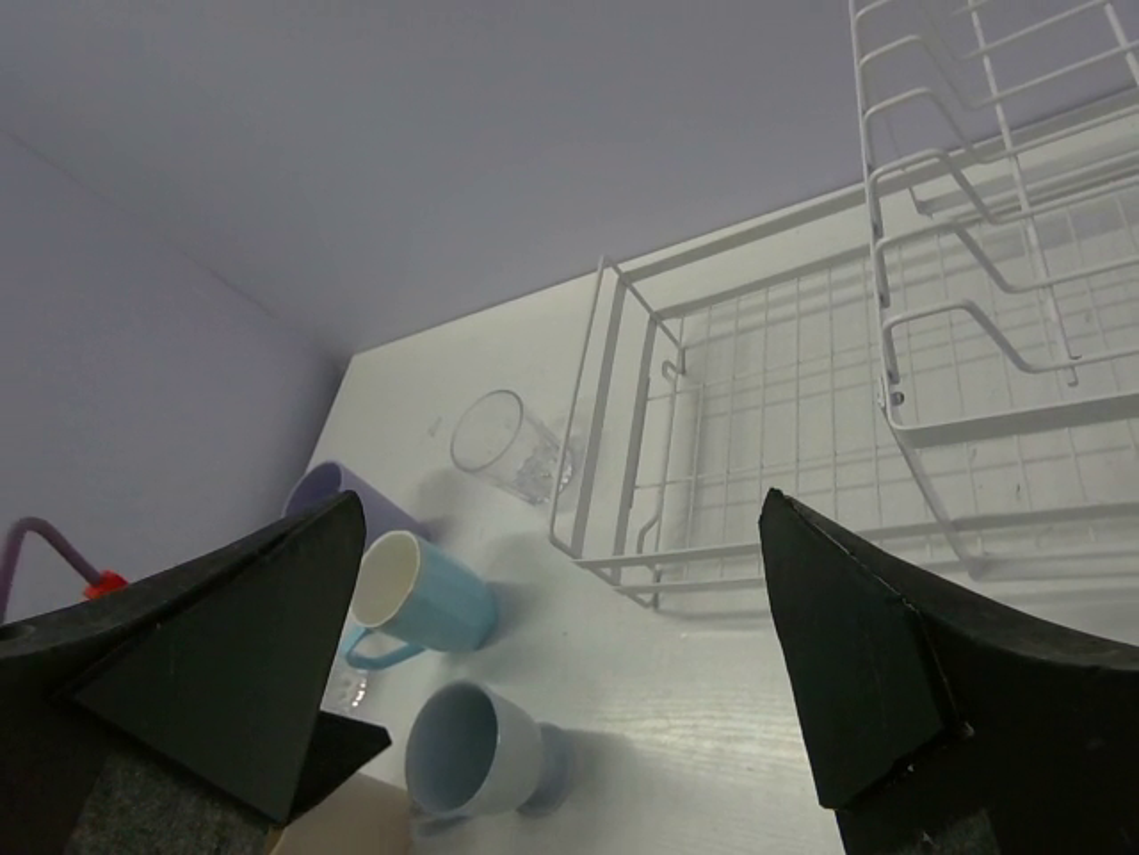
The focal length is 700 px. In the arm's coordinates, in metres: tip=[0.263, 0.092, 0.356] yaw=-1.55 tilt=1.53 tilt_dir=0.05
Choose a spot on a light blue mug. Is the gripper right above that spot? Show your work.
Light blue mug: at (417, 595)
Spot straight below the gripper: (943, 774)
Gap right in the picture ≈ -0.324 m
Gap up in the picture ≈ 0.144 m
Picture right, in the arm's axes = (cos(yaw), sin(yaw)) = (cos(-1.55), sin(-1.55)) = (0.021, -1.000)
Picture up, in the arm's axes = (-sin(yaw), cos(yaw)) = (1.000, 0.021)
Move = gap right · picture right + gap up · picture up = -0.324 · (0.021, -1.000) + 0.144 · (1.000, 0.021) = (0.137, 0.327) m
Goal = tip + move = (0.263, 0.092) + (0.137, 0.327) = (0.400, 0.419) m
Distance to move = √(0.137² + 0.327²) = 0.355 m
Lined up (within 0.02 m)? 0.355 ≥ 0.02, so no
